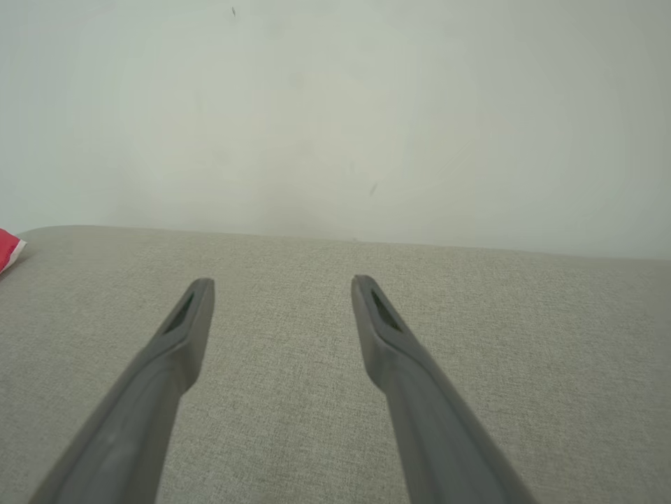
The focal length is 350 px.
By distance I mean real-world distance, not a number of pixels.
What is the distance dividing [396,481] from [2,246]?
19.22 inches

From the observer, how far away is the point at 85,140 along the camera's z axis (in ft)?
1.908

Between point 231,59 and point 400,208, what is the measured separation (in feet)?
1.049

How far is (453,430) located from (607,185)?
0.525m

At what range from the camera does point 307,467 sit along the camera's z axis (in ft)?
0.563

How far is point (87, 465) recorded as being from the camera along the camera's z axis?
0.050 meters

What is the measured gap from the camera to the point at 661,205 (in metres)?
0.462

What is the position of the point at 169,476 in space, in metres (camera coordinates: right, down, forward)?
(-0.089, 0.121, 0.164)

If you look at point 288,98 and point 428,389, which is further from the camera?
point 288,98

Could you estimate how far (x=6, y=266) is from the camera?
35.2 centimetres

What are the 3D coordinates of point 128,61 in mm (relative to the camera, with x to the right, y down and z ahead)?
(-314, -291, 503)

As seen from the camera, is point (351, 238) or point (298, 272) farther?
point (351, 238)

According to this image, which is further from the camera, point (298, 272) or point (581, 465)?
point (298, 272)

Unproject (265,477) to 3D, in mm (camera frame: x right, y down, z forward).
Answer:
(-36, 118, 167)

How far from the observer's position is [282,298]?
291 mm

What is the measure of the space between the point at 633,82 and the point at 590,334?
12.93 inches

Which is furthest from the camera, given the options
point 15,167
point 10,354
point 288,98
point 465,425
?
point 15,167

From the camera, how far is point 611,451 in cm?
17.8

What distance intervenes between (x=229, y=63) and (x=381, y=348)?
515mm

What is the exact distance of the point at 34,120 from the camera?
580mm

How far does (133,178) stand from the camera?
23.68 inches

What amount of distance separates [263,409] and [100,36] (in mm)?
602

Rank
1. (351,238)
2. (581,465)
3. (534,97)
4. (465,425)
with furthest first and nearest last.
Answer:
(351,238) > (534,97) > (581,465) > (465,425)
